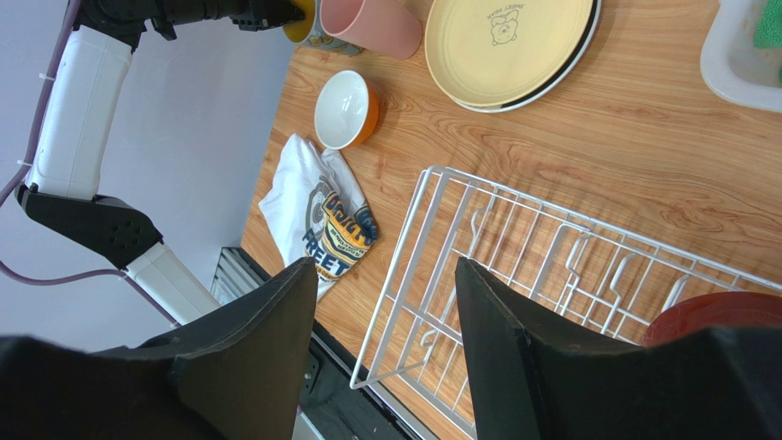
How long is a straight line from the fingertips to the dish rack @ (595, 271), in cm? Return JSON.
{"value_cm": 32.7}

